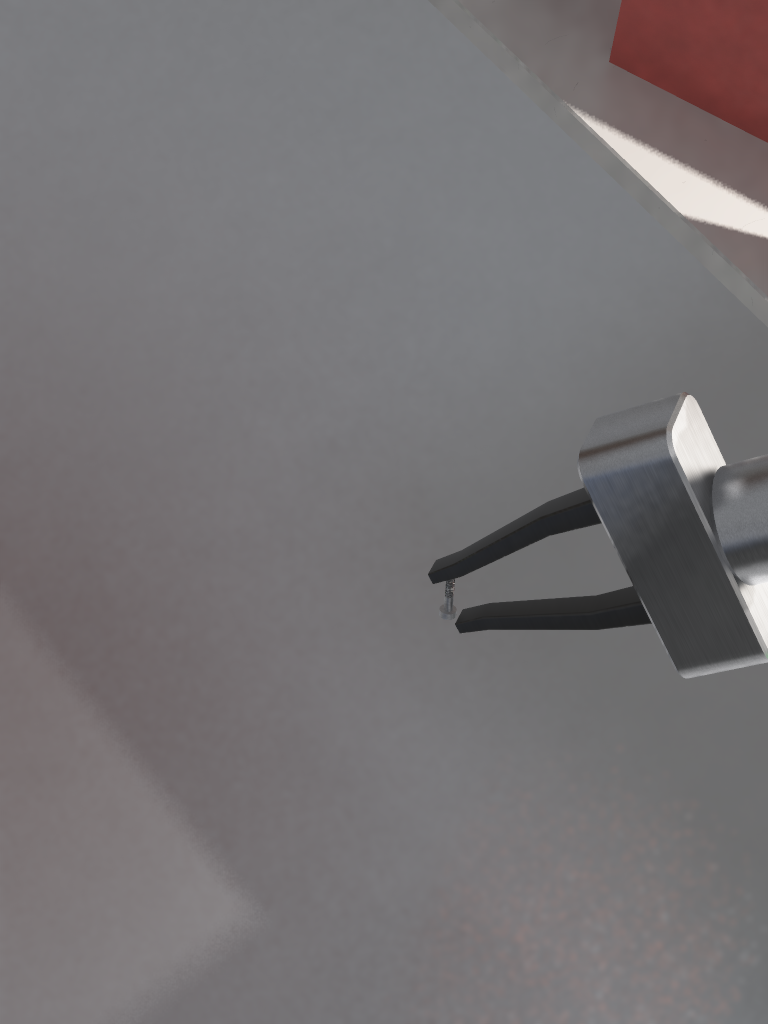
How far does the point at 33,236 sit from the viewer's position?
2.079m

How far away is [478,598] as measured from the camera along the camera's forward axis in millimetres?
1903

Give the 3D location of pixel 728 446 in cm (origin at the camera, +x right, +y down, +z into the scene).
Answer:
(38.0, -7.2, 198.3)

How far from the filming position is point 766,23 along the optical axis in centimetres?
125.1

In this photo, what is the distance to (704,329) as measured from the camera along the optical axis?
6.707 ft

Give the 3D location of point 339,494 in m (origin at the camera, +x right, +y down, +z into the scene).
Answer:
(-0.048, -0.019, 1.950)

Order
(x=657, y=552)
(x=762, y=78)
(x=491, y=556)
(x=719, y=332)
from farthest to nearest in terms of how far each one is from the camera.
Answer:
1. (x=719, y=332)
2. (x=762, y=78)
3. (x=491, y=556)
4. (x=657, y=552)

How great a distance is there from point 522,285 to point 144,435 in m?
0.465

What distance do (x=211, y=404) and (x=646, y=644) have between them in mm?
543

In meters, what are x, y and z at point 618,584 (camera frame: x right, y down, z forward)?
(0.249, 0.077, 1.913)

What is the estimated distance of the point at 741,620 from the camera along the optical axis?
2.928ft

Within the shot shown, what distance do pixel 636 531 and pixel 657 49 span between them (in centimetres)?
57.8

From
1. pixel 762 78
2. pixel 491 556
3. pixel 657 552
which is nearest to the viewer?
pixel 657 552

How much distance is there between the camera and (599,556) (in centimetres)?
192.6

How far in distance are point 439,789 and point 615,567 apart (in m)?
0.310

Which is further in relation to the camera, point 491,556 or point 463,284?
point 463,284

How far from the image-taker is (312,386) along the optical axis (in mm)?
2004

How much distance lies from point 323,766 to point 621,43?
807 mm

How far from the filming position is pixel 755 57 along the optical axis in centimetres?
128.4

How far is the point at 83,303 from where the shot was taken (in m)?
2.043

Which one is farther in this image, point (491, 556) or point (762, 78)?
point (762, 78)

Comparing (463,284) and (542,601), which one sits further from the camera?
(463,284)

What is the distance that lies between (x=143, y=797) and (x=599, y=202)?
872 mm
